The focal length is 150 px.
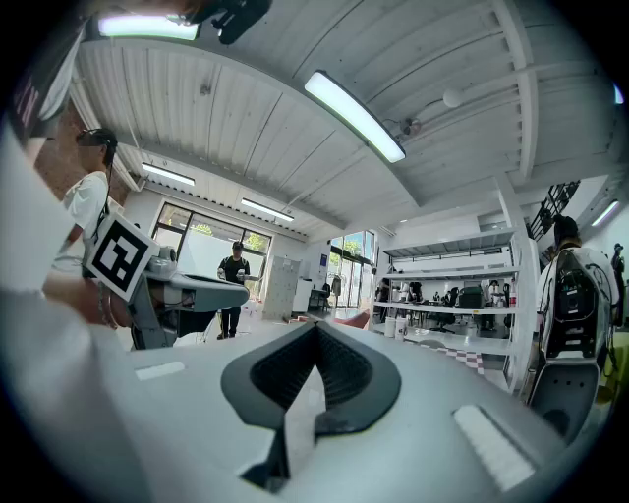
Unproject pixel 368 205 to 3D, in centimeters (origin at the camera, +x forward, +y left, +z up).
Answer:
(259.3, -93.8, 84.4)

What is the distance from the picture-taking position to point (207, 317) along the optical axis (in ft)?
0.566

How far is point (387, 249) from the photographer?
1.966m

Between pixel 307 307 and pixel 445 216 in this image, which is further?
pixel 445 216

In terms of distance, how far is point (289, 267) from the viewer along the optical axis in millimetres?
3902

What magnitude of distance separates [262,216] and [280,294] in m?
2.091

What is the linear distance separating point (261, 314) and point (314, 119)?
151.75 inches

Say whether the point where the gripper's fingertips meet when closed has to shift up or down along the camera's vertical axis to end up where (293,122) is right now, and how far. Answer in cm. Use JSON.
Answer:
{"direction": "up", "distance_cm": 139.9}

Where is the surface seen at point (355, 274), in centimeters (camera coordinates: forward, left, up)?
(616.1, -161.9, -99.7)

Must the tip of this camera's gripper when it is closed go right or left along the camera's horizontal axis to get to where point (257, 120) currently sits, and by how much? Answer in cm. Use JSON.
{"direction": "left", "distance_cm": 63.2}

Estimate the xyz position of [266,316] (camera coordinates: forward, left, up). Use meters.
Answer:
(3.412, 1.263, -1.640)

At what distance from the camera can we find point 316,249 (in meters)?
4.980

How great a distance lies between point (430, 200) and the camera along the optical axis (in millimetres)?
1904

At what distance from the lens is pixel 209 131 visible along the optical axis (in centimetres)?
129.5

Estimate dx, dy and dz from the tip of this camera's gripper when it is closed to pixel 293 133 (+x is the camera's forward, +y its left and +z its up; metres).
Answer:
(1.270, 0.260, 1.369)

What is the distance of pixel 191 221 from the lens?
3150 mm

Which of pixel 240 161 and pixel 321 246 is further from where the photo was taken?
pixel 321 246

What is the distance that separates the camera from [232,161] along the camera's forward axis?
1.844 m

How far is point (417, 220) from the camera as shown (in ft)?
17.965

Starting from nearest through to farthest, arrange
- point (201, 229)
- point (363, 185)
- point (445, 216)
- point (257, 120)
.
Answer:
point (257, 120) < point (363, 185) < point (201, 229) < point (445, 216)

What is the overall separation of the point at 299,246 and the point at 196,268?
118.29 inches

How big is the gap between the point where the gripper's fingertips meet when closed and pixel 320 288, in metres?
4.947

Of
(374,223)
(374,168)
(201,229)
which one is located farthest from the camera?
(201,229)

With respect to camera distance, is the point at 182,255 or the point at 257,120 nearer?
the point at 257,120

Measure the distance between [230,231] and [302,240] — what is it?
2116 millimetres

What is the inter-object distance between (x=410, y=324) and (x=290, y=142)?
4.352 m

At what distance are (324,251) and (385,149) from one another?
4.157m
